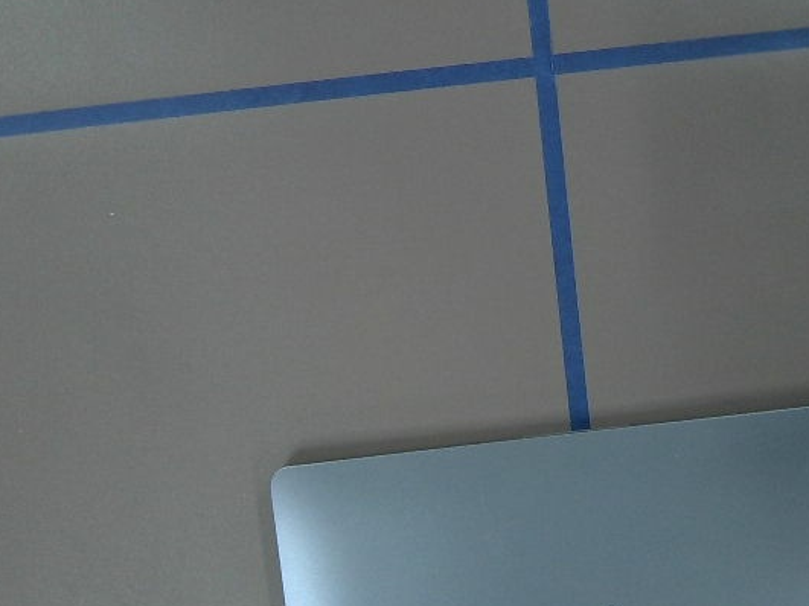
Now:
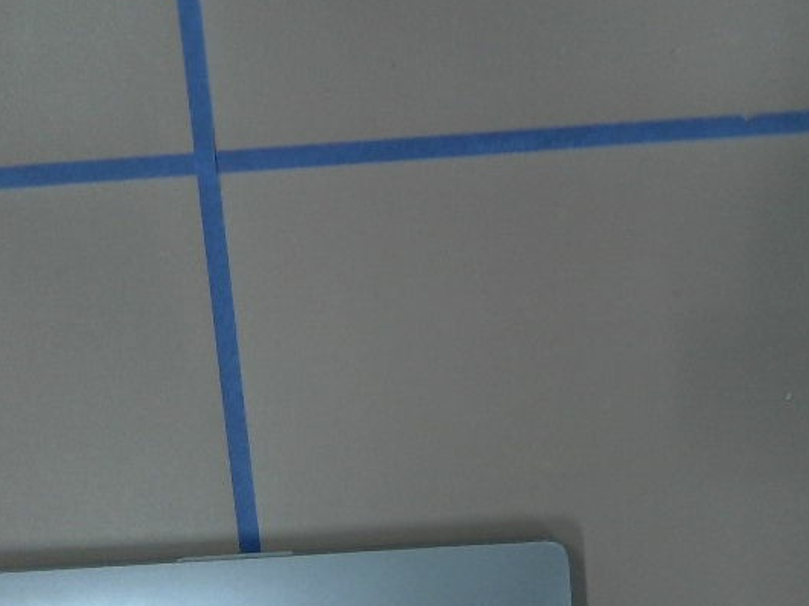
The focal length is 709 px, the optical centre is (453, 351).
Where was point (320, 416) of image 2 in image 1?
[648, 294]
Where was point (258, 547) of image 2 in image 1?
[588, 424]
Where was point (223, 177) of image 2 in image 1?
[558, 78]
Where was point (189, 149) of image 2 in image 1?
[528, 53]
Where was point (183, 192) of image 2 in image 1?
[523, 94]
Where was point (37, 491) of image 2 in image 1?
[381, 380]
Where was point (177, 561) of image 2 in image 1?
[516, 439]
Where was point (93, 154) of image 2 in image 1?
[439, 64]
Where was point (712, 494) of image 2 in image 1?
out of view
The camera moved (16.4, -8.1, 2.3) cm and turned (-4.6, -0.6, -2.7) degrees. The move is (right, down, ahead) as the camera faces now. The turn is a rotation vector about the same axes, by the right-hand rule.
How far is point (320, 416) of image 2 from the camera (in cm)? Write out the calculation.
Same point in image 1: (648, 294)
Lens distortion: small
With the camera's turn undone = (648, 294) rotated by (4.6, 0.6, 2.7) degrees = (662, 246)
Parallax in x = 662 - 320 = 342 px
Pixels from centre = 662 - 453 = 209 px
Depth = (focal length * move right - pixels from centre * move ahead) / parallax = (709 * 16.4 - 209 * 2.3) / 342 = (11627.6 - 480.7) / 342 = 11146.9 / 342 = 32.6 cm
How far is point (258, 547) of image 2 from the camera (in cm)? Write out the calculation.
Same point in image 1: (588, 424)
Lens distortion: small
With the camera's turn undone = (588, 424) rotated by (4.6, 0.6, 2.7) degrees = (593, 373)
Parallax in x = 593 - 258 = 335 px
Pixels from centre = 593 - 453 = 140 px
Depth = (focal length * move right - pixels from centre * move ahead) / parallax = (709 * 16.4 - 140 * 2.3) / 335 = (11627.6 - 322) / 335 = 11305.6 / 335 = 33.7 cm
